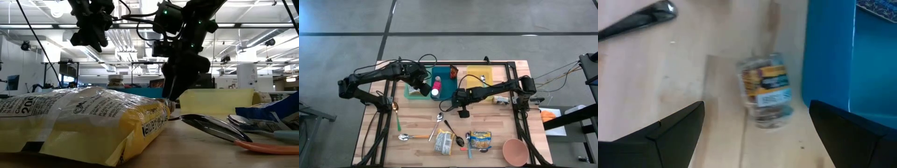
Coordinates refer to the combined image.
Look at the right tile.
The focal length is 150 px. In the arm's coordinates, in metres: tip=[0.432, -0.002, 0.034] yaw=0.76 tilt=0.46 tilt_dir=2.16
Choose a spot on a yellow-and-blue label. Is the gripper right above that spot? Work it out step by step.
Yellow-and-blue label: pixel (766, 93)
Spot straight below the gripper: (760, 108)
Error right in the picture ≈ 0.003 m
Error up in the picture ≈ 0.011 m
Picture right, in the arm's axes = (cos(yaw), sin(yaw)) = (cos(0.76), sin(0.76)) = (0.725, 0.689)
Picture up, in the arm's axes = (-sin(yaw), cos(yaw)) = (-0.689, 0.725)
Move = error right × picture right + error up × picture up = 0.003 × (0.725, 0.689) + 0.011 × (-0.689, 0.725) = (-0.005, 0.010) m
Goal = tip + move = (0.432, -0.002) + (-0.005, 0.010) = (0.427, 0.008) m
Distance to move = √((-0.005)² + 0.010²) = 0.011 m
Lined up (within 0.02 m)? 0.011 < 0.02, so yes
